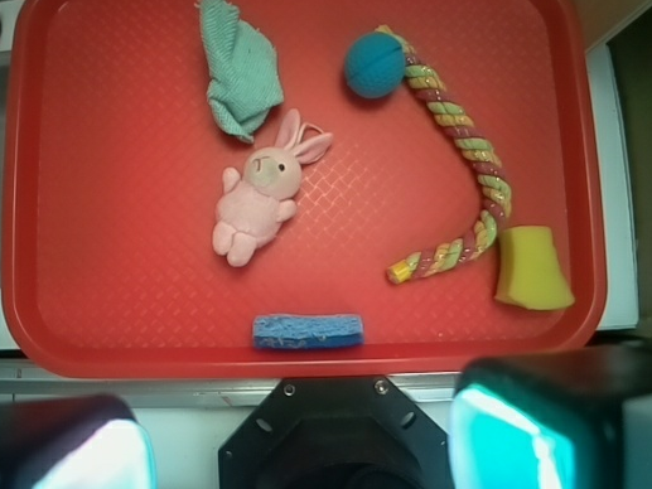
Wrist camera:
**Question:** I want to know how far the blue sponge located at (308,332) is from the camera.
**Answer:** Around 10.1 inches

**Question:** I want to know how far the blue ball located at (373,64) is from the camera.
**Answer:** Around 10.7 inches

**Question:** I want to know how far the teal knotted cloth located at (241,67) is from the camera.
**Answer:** Around 10.2 inches

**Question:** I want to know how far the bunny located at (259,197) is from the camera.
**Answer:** Around 10.0 inches

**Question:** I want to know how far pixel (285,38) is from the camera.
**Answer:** Around 12.0 inches

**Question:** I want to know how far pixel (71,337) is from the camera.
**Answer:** Around 10.6 inches

